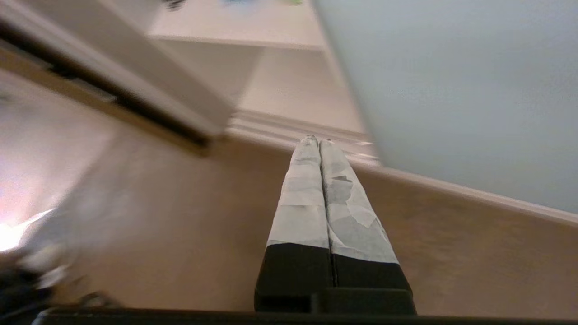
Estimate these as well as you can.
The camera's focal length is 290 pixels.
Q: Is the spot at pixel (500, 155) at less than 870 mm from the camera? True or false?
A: True
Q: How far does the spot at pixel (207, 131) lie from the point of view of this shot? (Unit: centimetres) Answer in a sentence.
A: In this image, the depth of the spot at pixel (207, 131) is roughly 124.2 cm.
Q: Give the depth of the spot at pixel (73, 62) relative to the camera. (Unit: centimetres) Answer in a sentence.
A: Looking through the camera, the spot at pixel (73, 62) is about 80.0 cm away.
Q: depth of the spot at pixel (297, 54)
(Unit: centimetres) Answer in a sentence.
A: From the lens, the spot at pixel (297, 54) is about 116.6 cm away.
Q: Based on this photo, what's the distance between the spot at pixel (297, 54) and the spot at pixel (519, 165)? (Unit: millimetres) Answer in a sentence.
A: The spot at pixel (297, 54) and the spot at pixel (519, 165) sit about 865 mm from each other.
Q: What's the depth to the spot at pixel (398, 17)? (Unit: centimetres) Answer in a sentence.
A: Relative to the camera, the spot at pixel (398, 17) sits at a depth of 30.2 cm.
